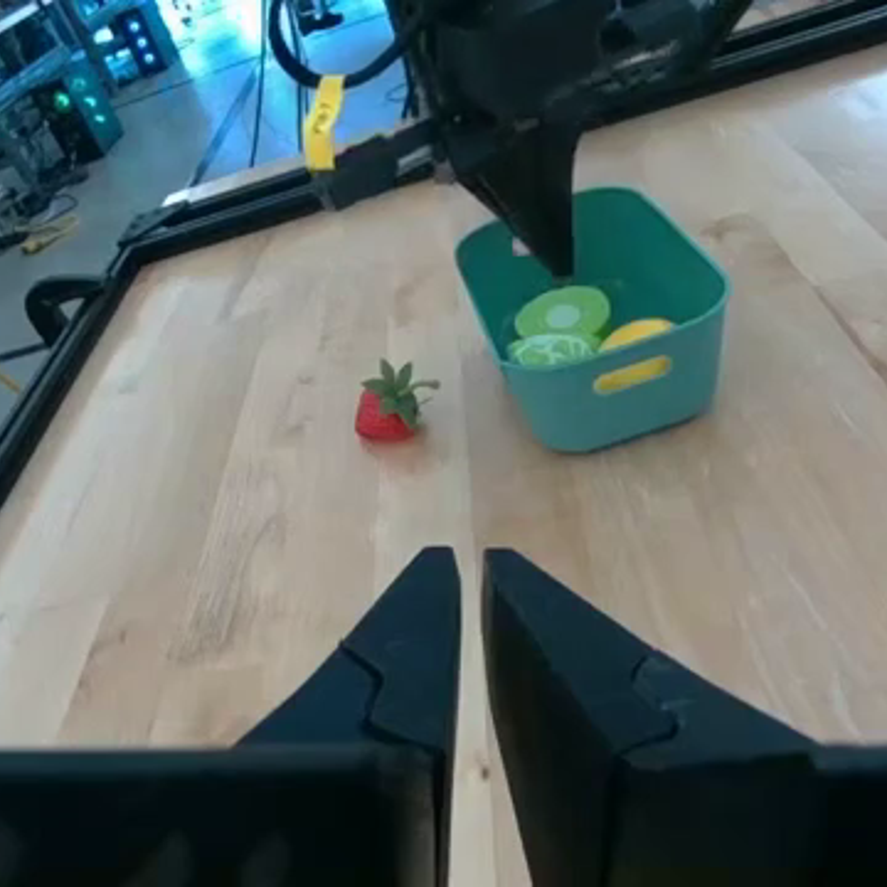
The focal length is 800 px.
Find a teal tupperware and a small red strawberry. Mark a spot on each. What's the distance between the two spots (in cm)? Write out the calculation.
Teal tupperware: at (644, 262), depth ≈ 42.1 cm
Small red strawberry: at (390, 407), depth ≈ 40.6 cm
Gap across the image ≈ 15.5 cm
Depth gap = 42.1 - 40.6 = 1.5 cm
Total distance = √(gap across the image² + depth gap²) = √(15.5² + 1.5²) = 15.6 cm
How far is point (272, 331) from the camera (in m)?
0.56
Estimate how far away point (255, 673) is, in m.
0.33
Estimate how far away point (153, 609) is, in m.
0.38
